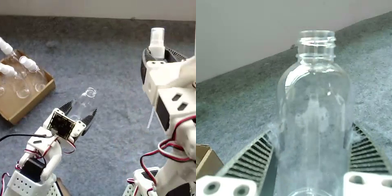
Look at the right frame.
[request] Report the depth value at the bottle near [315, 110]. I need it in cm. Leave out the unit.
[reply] 9.8
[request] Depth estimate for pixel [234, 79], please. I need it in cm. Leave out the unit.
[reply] 42.4
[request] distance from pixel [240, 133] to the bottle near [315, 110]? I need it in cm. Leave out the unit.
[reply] 22.4
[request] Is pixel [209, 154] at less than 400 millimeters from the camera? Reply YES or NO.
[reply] YES.
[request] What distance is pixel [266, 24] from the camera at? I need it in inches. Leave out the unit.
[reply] 17.1
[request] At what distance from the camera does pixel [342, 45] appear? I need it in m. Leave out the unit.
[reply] 0.455
